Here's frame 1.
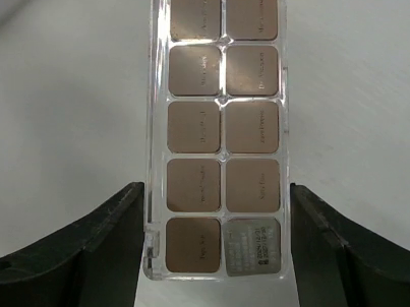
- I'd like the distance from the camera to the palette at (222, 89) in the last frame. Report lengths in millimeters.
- 144 millimeters
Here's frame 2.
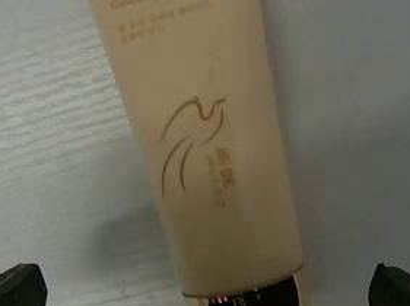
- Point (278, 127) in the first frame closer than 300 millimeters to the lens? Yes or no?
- Yes
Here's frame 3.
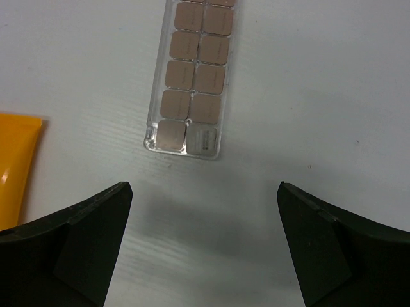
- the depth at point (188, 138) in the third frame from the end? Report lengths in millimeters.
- 143 millimeters
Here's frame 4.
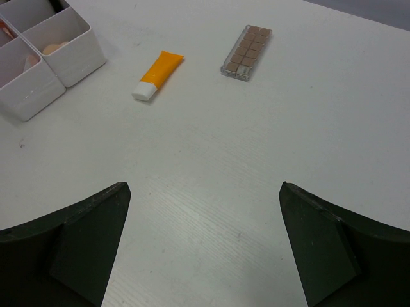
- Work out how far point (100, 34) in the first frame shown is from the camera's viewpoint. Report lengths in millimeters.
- 309 millimeters
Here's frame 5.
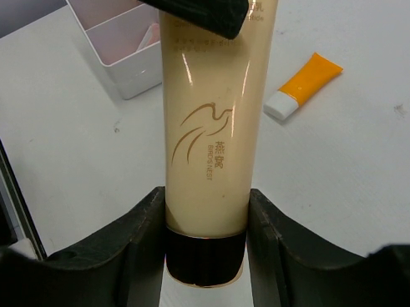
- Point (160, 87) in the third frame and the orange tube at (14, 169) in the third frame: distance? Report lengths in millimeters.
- 115 millimeters
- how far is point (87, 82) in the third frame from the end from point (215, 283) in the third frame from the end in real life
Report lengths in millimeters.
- 173 millimeters
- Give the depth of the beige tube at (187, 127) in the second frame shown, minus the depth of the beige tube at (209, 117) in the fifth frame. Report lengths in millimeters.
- 30 millimeters
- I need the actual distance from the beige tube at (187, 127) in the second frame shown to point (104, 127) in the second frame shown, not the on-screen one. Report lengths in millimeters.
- 38 millimeters
